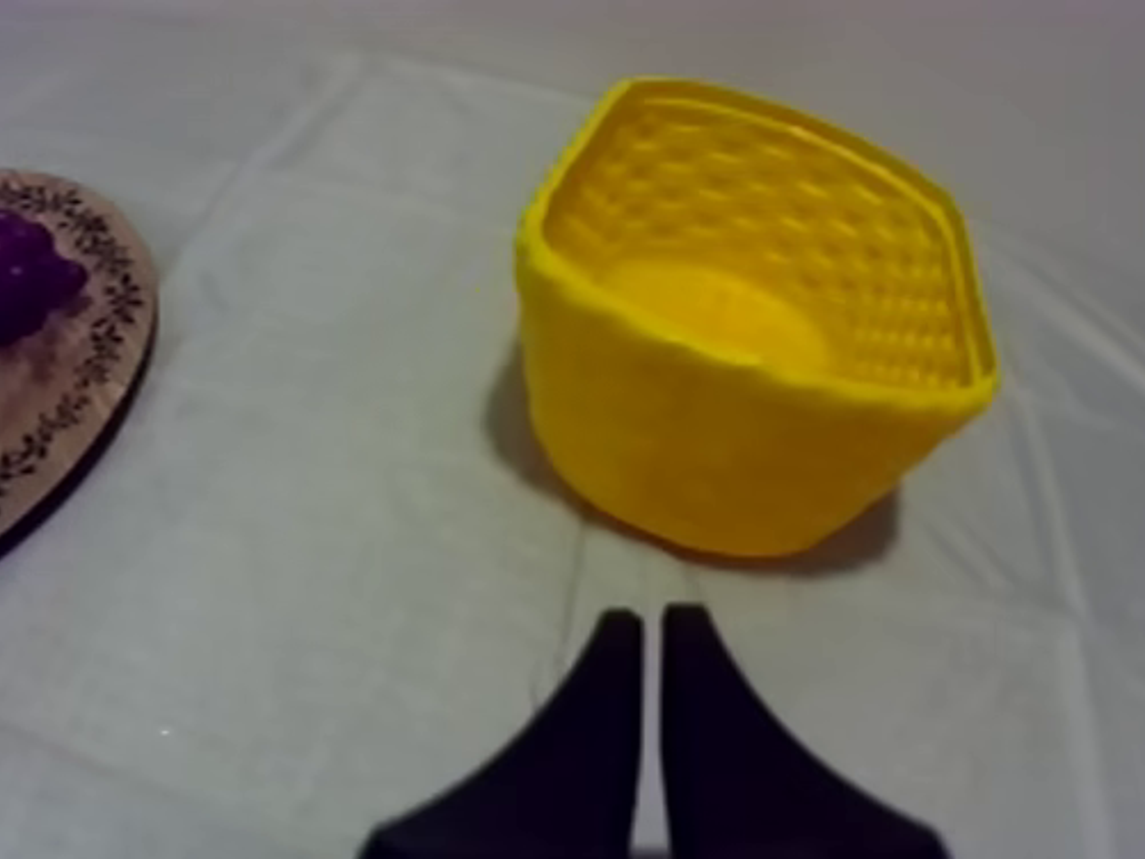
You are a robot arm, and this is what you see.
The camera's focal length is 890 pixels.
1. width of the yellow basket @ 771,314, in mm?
160 millimeters.
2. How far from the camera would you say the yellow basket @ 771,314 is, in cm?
46.9 centimeters.
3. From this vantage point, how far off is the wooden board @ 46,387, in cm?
29.7 centimeters.
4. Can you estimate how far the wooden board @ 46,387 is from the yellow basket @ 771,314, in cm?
35.6 centimeters.
